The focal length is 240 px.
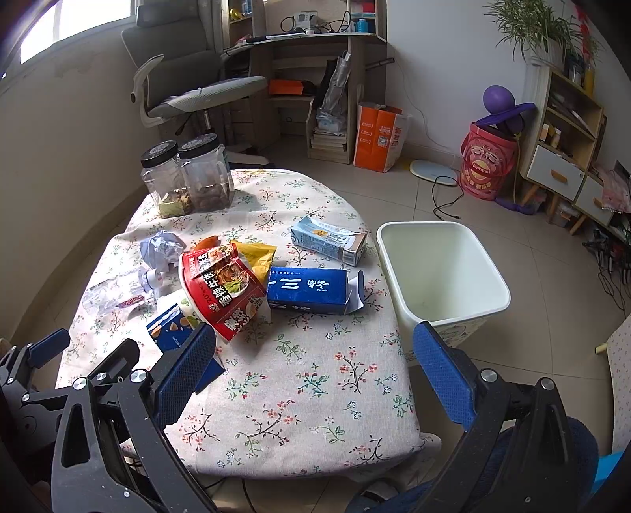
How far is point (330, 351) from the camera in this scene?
290 millimetres

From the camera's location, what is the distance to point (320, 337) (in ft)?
0.996

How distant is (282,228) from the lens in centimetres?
45.5

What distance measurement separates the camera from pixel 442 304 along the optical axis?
1.784ft

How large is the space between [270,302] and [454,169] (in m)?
1.380

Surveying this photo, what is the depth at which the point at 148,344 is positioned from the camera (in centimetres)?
29.0

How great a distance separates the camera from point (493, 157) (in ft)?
2.743

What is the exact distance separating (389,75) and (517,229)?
3.389 ft

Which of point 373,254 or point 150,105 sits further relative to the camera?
point 150,105

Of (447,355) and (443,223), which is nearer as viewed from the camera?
(447,355)

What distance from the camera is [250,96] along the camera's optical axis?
1140mm

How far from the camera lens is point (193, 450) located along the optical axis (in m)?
0.193

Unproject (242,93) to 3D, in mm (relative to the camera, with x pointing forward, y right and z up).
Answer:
(831, -309, 699)

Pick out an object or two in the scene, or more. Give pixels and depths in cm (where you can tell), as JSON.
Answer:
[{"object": "red bucket", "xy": [487, 160], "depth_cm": 86.6}, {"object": "white bin", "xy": [442, 272], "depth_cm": 52.1}, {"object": "cabinet", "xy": [564, 150]}, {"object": "orange bag", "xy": [377, 136], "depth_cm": 104.4}]

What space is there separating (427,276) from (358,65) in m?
1.050

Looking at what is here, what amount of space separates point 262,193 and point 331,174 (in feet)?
2.277

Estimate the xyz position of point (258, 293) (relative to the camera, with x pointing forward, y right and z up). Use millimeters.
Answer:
(297, -72, -44)

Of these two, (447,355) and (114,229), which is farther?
(114,229)
